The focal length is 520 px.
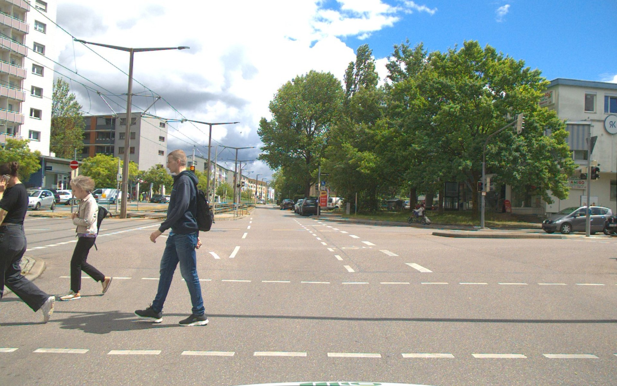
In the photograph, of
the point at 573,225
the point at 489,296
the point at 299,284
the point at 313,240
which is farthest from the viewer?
the point at 573,225

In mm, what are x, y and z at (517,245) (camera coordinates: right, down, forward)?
(6506, 1686, 16536)

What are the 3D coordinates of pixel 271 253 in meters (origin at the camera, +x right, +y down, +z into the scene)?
(-1.09, 1.56, 13.37)

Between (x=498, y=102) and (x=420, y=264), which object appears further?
(x=498, y=102)

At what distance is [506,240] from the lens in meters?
19.0

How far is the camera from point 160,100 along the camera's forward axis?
30864 millimetres

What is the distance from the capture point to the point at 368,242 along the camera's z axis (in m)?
17.4

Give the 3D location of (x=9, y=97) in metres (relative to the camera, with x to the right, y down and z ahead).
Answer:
(-37.42, -10.82, 63.82)

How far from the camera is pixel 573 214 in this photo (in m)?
29.0

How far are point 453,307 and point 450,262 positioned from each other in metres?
4.96

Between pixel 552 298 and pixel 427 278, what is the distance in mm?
2406

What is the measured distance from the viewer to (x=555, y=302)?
750cm

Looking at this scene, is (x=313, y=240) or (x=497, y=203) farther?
(x=497, y=203)

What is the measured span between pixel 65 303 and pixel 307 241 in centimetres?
1155

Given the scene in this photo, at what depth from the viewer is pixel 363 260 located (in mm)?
12379

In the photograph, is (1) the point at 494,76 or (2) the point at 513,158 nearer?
(2) the point at 513,158

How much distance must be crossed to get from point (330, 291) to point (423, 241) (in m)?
10.5

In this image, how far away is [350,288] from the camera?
855cm

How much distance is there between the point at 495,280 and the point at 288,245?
7.66 meters

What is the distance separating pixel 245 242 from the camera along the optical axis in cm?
1661

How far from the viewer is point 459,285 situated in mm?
8900

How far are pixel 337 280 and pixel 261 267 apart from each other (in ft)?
7.26

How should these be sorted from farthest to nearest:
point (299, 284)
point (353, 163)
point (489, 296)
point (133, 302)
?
point (353, 163) → point (299, 284) → point (489, 296) → point (133, 302)
